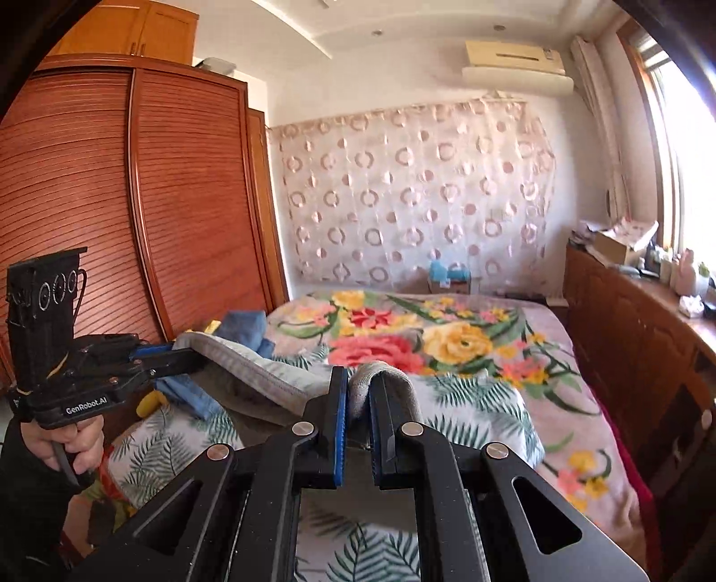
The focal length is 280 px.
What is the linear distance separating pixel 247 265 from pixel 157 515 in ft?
5.019

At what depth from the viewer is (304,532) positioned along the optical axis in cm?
29.6

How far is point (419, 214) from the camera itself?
221.1 centimetres

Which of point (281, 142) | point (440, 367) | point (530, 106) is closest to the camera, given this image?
point (440, 367)

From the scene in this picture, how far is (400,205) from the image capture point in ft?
7.308

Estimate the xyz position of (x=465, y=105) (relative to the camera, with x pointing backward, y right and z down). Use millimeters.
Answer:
(-1744, 868, -1580)

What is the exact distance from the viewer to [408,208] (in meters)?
2.219

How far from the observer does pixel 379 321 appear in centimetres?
143.0

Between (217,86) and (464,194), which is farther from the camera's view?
(464,194)

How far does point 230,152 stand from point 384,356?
1.214 metres

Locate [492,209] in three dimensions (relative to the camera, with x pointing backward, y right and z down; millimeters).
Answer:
(-2001, 1073, -796)

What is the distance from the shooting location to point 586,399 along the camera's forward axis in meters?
0.679

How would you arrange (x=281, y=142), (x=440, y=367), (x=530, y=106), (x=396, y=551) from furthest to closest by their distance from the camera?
(x=281, y=142), (x=530, y=106), (x=440, y=367), (x=396, y=551)

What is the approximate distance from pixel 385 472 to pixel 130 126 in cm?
124.5

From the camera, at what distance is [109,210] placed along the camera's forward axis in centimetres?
70.7

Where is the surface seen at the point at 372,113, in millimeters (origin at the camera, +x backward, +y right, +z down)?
(-1975, 171, -1579)

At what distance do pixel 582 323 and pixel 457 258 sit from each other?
1.105 meters

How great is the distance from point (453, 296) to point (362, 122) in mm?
1545

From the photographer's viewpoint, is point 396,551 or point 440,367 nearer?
point 396,551

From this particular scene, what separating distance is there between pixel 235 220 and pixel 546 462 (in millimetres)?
1552

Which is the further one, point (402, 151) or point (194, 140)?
point (402, 151)

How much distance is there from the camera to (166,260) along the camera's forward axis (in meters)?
0.977

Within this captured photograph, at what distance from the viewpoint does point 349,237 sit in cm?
246.0
